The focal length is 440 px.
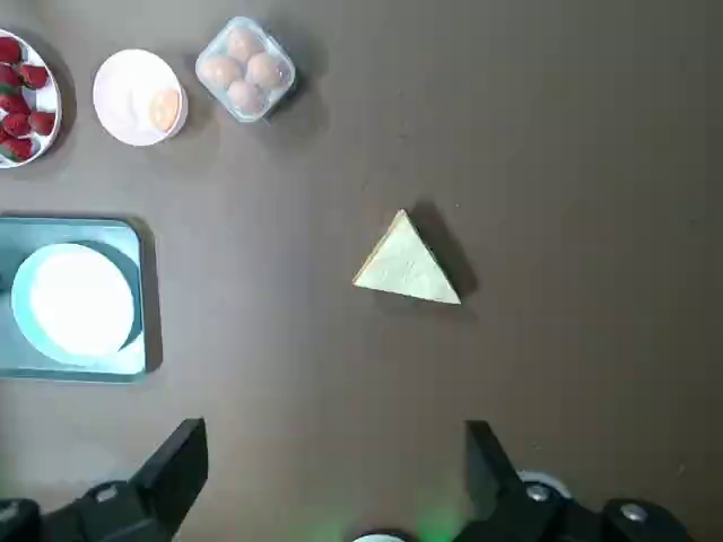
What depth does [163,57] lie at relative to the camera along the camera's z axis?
597mm

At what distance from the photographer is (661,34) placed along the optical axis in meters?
0.556

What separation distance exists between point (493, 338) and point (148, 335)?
20.42 inches

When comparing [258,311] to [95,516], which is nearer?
[95,516]

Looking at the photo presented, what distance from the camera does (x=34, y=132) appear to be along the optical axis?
0.613 meters

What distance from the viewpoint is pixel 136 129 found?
597 millimetres

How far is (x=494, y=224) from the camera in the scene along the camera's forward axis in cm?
61.2

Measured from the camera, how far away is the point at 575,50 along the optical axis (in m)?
0.566

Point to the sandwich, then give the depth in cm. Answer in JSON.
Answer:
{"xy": [403, 264], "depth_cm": 58.1}

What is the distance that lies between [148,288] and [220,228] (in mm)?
147

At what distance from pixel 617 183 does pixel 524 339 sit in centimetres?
24.9

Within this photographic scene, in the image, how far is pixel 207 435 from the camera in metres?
0.691

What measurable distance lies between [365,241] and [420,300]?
0.118 metres

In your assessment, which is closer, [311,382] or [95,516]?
[95,516]

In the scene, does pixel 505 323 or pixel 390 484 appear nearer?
pixel 505 323

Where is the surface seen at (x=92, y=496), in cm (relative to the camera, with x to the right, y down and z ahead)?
(-5.9, 4.8, 9.4)

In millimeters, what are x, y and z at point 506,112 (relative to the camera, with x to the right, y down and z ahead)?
(193, -216, 584)

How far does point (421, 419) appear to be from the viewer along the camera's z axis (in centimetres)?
66.6
